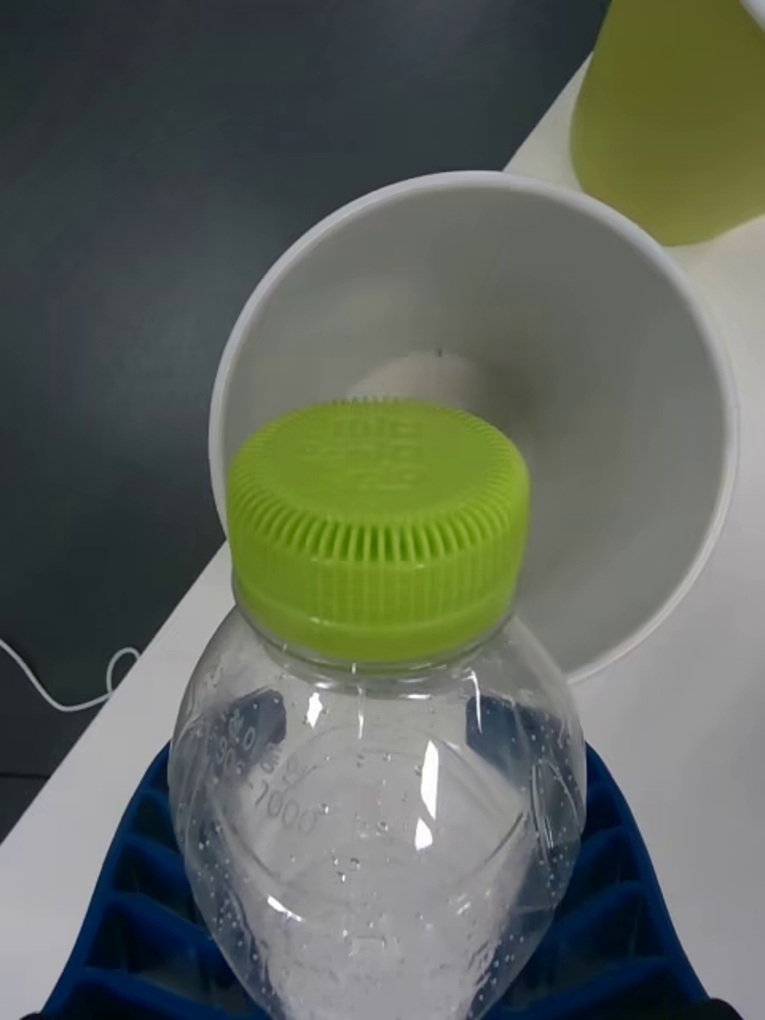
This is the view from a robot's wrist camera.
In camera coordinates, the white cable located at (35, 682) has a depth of 48.9 in.
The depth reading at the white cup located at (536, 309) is 13.1 in.
